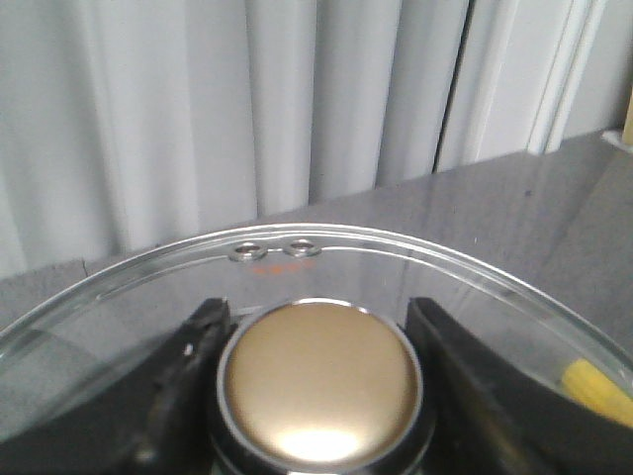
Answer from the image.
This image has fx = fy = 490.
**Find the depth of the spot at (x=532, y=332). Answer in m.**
0.186

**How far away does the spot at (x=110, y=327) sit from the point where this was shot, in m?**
0.173

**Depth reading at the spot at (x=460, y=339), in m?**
0.091

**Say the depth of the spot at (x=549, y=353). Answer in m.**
0.180

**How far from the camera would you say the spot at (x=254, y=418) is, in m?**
0.085

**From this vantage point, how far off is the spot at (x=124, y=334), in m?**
0.175

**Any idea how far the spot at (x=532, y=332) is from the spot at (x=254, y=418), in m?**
0.137

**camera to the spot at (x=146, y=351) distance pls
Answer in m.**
0.176

